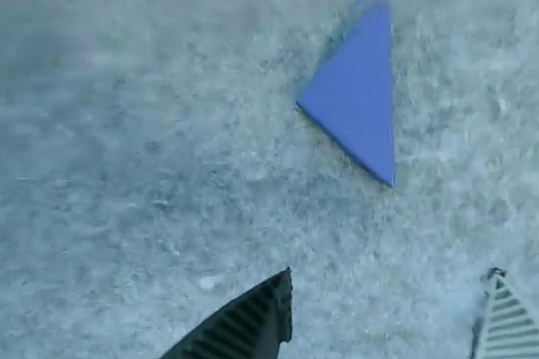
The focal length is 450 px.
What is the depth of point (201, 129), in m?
0.172
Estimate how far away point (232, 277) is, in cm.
18.1
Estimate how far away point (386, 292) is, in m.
0.174
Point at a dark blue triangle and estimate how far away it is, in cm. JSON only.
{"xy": [356, 96], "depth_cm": 15.9}
